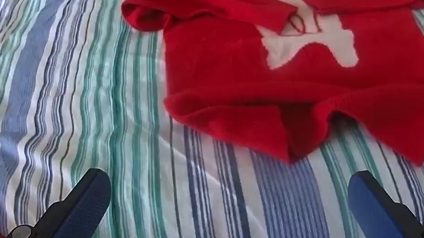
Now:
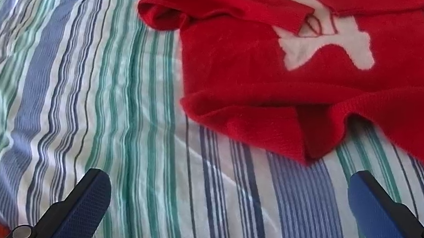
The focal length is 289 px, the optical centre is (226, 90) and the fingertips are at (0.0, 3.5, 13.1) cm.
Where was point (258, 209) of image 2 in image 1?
[243, 208]
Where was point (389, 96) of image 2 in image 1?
[373, 93]
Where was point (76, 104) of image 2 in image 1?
[62, 106]
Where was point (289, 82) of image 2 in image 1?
[273, 81]
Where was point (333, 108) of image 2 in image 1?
[317, 106]
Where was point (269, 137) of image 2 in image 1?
[253, 136]
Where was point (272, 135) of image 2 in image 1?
[256, 134]
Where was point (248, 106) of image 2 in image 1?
[231, 105]
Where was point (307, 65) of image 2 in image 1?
[291, 64]
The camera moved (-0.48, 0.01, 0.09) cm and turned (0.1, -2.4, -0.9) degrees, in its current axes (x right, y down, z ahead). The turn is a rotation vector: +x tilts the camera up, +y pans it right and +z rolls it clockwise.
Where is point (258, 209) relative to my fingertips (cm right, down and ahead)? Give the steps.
Match in image 1: (243, 208)
Lens distortion: small
Without the rotation = (243, 208) rotated by (-0.1, 2.4, 0.9) degrees = (253, 209)
Disparity in x = 253 - 258 = -5 px, too small to triangulate
Depth by eye ~ 22.8 cm
Right of the camera ~ 2.7 cm
Down from the camera ~ 10.0 cm
From the fingertips = (right, down, depth) - fingertips = (2.7, 10.0, 22.8) - (0.0, 3.5, 13.1) = (2.7, 6.5, 9.7) cm
Would closing now pinch that exact spot? no
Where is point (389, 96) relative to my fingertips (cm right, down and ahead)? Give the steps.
Match in image 1: (373, 93)
Lens distortion: too large to triangulate
Depth by eye ~ 24.9 cm
Right of the camera ~ 15.8 cm
Down from the camera ~ 0.6 cm
From the fingertips = (right, down, depth) - fingertips = (15.8, 0.6, 24.9) - (0.0, 3.5, 13.1) = (15.8, -2.9, 11.8) cm
Would closing now pinch that exact spot? no
